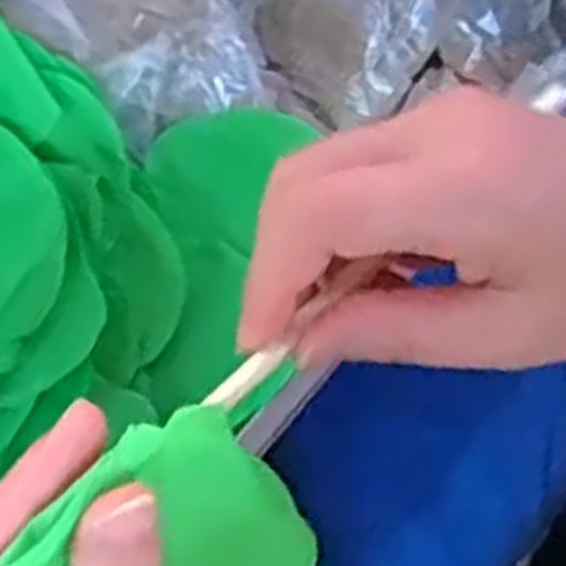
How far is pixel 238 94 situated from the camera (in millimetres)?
457

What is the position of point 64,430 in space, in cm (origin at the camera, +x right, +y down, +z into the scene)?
(-4.7, 3.2, 24.4)

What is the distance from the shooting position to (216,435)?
0.26 meters

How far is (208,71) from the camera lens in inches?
17.77

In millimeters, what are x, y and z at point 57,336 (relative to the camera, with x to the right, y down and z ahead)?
(-80, 19, 405)

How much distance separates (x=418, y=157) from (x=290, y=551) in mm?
96

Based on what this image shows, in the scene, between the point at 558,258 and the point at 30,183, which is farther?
the point at 30,183

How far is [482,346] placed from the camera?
0.954ft

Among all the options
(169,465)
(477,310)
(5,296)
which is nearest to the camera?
(169,465)

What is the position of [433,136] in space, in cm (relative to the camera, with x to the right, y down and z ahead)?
(3.5, -3.4, 27.4)

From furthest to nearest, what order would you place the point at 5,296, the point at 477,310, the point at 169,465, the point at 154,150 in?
the point at 154,150 → the point at 5,296 → the point at 477,310 → the point at 169,465

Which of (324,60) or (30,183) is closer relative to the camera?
(30,183)

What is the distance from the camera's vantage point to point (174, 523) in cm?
25.8

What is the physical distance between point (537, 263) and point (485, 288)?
0.044ft

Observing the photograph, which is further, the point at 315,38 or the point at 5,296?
the point at 315,38

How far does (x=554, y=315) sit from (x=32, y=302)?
0.639 feet

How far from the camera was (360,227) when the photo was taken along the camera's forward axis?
0.884ft

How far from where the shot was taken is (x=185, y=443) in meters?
0.26

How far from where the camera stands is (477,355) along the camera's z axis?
29.2 centimetres

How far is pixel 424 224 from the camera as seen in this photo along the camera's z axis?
0.27 m

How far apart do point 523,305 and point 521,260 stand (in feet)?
0.04

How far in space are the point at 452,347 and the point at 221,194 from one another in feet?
0.59

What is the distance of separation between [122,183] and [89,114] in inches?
1.09
